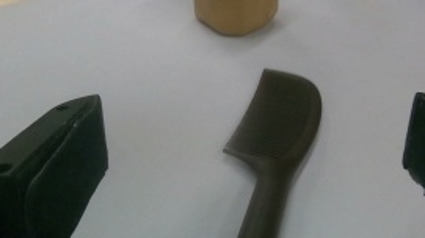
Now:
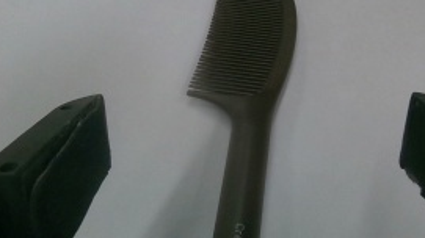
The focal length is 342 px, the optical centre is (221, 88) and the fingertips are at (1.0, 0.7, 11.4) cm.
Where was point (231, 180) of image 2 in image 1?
[250, 219]
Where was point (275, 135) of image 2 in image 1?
[294, 197]
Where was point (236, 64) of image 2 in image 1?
[265, 135]
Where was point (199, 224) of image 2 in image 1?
out of view
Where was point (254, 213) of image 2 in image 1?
out of view
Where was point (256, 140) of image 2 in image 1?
[276, 192]
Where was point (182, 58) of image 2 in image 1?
[222, 126]
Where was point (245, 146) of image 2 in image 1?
[266, 194]
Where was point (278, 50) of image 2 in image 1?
[303, 129]
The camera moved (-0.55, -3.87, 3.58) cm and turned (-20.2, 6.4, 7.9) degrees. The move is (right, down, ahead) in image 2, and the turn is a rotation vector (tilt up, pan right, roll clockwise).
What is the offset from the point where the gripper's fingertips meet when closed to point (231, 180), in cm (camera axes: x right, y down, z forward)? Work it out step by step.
In image 1: (250, 219)
Lens distortion: small
Without the rotation = (250, 219) rotated by (20.2, -6.4, -7.9) degrees = (219, 90)
Shift in y = 90 − 180 = -90 px
Pixels from centre = 90 − 88 = 2 px
Depth = (focal length × move down − pixels from centre × move ahead) / shift = (342 × (-3.87) − 2 × 3.58) / (-90) = (-1323.54 − 7.16) / (-90) = -1330.7 / (-90) = 14.8 cm
Right of the camera = (x − centre x) × depth / focal length = (231 − 221) × 14.8 / 342 = 0.4 cm
Down from the camera = (y − centre y) × depth / focal length = (180 − 88) × 14.8 / 342 = 4.0 cm
Offset = (right, down, depth) − fingertips = (0.4, 4.0, 14.8) − (1.0, 0.7, 11.4) = (-0.6, 3.3, 3.4) cm
Would closing now pinch that exact spot? no
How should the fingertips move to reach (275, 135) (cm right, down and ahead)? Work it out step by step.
In image 1: (294, 197)
Lens distortion: small
Without the rotation = (294, 197) rotated by (20.2, -6.4, -7.9) degrees = (258, 65)
Shift in y = 65 − 135 = -70 px
Pixels from centre = 65 − 88 = -23 px
Depth = (focal length × move down − pixels from centre × move ahead) / shift = (342 × (-3.87) − (-23) × 3.58) / (-70) = (-1323.54 − (-82.34)) / (-70) = -1241.2 / (-70) = 17.7 cm
Right of the camera = (x − centre x) × depth / focal length = (275 − 221) × 17.7 / 342 = 2.8 cm
Down from the camera = (y − centre y) × depth / focal length = (135 − 88) × 17.7 / 342 = 2.4 cm
Offset = (right, down, depth) − fingertips = (2.8, 2.4, 17.7) − (1.0, 0.7, 11.4) = (1.8, 1.7, 6.3) cm
Would closing now pinch that exact spot? no
